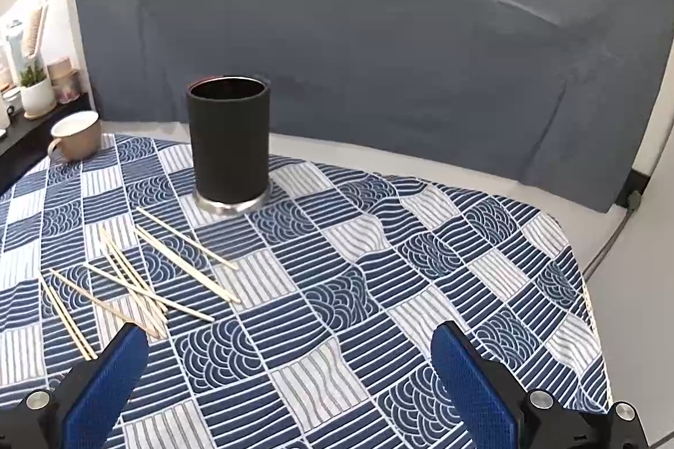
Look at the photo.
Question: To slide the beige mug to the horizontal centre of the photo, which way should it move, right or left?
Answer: right

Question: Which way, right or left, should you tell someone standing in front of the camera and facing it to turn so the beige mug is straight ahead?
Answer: right

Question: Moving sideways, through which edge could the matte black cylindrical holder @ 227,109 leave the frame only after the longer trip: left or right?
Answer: right

